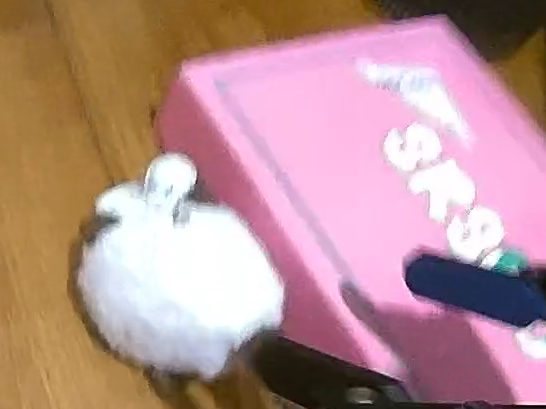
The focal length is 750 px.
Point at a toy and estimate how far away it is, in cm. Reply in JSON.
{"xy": [179, 292], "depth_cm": 27.5}
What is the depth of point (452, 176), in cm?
36.1
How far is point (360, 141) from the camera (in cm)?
35.5
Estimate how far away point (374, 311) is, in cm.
30.4
